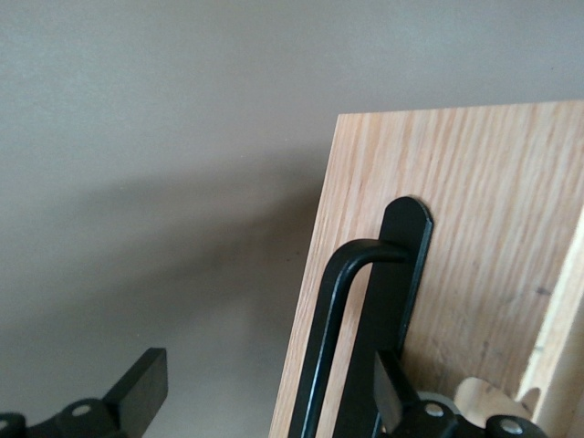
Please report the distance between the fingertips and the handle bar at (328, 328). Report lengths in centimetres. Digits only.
3
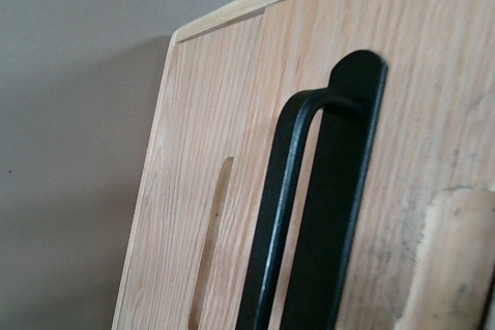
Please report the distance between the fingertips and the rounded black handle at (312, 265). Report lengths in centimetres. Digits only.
6
